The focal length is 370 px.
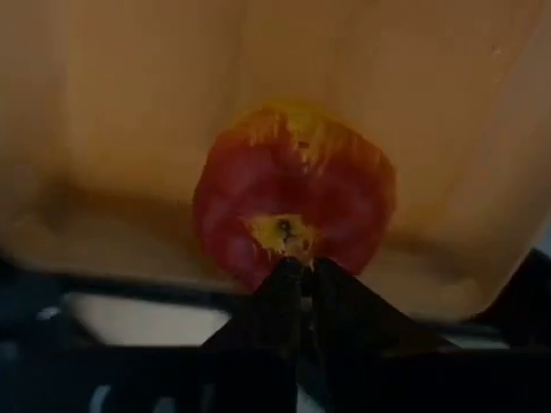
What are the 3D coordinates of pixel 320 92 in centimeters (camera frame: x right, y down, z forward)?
(2.4, -6.0, 19.4)

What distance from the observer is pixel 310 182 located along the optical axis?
0.116 metres

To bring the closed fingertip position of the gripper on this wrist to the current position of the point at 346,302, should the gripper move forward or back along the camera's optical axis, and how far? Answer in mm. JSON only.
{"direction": "back", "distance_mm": 35}

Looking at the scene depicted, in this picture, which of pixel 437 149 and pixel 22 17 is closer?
pixel 22 17

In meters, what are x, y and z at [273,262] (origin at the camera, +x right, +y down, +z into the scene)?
(0.000, 0.018, 0.118)

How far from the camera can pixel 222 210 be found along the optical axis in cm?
12.1

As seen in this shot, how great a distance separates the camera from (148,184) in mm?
220

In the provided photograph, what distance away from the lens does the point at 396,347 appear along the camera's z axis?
0.058 meters

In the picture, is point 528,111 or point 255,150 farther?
point 528,111

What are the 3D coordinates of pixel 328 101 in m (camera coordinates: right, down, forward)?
(0.028, -0.055, 0.197)

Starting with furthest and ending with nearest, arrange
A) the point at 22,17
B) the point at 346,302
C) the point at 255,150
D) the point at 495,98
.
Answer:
the point at 495,98
the point at 22,17
the point at 255,150
the point at 346,302

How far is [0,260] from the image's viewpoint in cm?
22.0

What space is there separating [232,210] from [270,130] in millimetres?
28

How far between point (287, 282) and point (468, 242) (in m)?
0.169

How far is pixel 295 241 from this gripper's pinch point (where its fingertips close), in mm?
13

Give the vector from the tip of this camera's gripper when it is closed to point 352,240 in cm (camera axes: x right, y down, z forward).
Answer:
(1.6, -0.9, 1.5)

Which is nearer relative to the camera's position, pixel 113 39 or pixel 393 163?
pixel 113 39

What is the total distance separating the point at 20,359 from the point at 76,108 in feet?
0.569

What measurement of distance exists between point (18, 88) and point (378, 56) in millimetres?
170

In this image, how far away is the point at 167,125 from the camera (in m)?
0.203

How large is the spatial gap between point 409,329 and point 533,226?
5.87 inches

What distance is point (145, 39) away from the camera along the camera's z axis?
0.179 metres

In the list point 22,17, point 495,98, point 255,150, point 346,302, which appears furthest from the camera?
point 495,98

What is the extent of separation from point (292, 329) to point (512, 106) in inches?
7.29

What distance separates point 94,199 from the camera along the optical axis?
0.218 metres

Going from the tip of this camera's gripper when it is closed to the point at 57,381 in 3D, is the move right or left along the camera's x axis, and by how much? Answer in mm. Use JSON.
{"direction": "left", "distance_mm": 30}

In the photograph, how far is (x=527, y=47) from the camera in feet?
0.601
